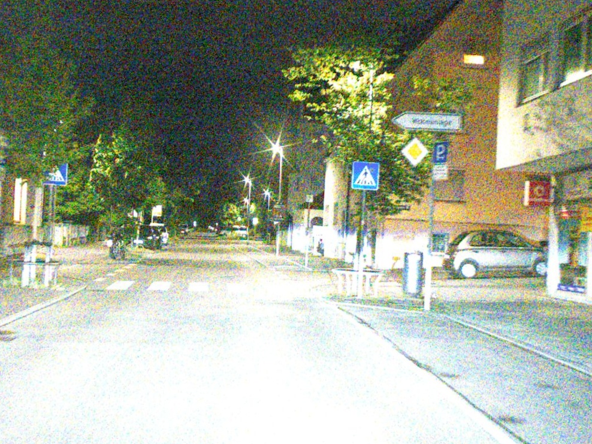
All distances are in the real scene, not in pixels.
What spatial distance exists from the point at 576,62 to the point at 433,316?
20.0 feet

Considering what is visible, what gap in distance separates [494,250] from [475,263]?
74 centimetres

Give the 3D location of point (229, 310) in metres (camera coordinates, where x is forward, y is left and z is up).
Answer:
(18.38, 1.26, -1.59)

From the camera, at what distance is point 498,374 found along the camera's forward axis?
10.7 meters

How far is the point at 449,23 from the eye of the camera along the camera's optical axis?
39.5m

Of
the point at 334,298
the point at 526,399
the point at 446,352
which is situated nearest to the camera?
the point at 526,399

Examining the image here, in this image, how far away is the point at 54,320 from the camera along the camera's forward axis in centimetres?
1558

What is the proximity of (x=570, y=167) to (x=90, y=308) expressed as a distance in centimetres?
1187

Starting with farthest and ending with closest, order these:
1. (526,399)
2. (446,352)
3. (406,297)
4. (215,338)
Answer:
1. (406,297)
2. (215,338)
3. (446,352)
4. (526,399)

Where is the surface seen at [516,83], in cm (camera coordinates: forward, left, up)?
(2333, -531, 318)

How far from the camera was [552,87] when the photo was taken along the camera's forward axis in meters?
20.9

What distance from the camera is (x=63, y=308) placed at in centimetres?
1772

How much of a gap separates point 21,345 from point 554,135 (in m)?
12.8

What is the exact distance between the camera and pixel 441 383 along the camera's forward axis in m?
9.91

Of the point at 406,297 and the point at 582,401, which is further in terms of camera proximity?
the point at 406,297

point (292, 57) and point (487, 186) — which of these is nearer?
point (292, 57)

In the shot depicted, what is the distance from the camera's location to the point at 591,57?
1919 cm

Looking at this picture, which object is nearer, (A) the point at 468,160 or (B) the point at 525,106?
(B) the point at 525,106

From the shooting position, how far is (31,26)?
22666 millimetres

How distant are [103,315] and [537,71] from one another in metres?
11.6

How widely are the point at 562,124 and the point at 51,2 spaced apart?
11815 millimetres

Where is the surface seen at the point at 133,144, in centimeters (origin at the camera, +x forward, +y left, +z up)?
(4624, 774, 354)

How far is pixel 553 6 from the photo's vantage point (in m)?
21.1
